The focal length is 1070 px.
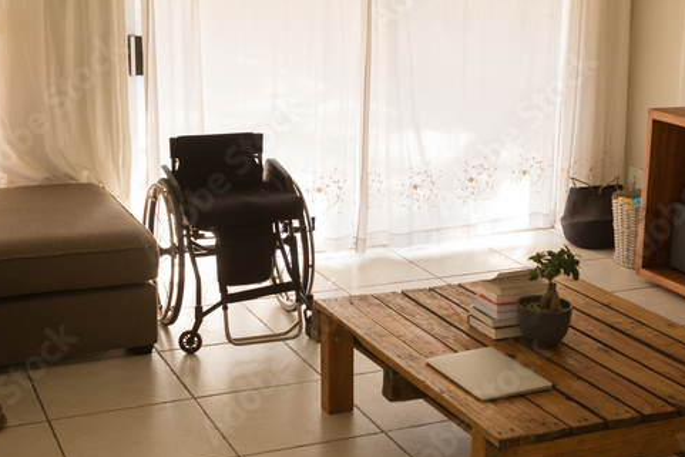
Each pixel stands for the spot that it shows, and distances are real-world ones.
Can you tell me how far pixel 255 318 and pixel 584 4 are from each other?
7.55 feet

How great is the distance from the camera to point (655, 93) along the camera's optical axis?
207 inches

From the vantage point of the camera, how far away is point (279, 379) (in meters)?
3.71

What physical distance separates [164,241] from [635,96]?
8.09 feet

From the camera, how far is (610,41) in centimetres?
533

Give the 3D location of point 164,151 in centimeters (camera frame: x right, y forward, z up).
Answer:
(-79, 475, 34)

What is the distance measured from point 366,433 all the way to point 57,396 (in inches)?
40.8

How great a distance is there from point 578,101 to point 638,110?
34cm

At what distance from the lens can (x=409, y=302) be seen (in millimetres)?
3430

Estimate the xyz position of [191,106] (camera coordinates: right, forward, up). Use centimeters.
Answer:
(-66, 469, 54)

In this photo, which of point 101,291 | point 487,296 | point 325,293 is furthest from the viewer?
point 325,293

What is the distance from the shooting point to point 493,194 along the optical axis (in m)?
5.35

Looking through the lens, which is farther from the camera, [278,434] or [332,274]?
[332,274]

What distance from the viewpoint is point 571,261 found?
3005 mm

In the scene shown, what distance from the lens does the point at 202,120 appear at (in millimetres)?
4716

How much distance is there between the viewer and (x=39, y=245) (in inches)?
144

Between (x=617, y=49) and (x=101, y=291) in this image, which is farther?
(x=617, y=49)

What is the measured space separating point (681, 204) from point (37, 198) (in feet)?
8.88

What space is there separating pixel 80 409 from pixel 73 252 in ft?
1.81

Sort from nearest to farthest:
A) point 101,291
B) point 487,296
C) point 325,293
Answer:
point 487,296
point 101,291
point 325,293

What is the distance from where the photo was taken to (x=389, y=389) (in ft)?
10.0

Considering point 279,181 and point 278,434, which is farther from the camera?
point 279,181

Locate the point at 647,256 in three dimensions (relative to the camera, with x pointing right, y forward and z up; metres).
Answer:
(1.35, 4.74, -0.12)
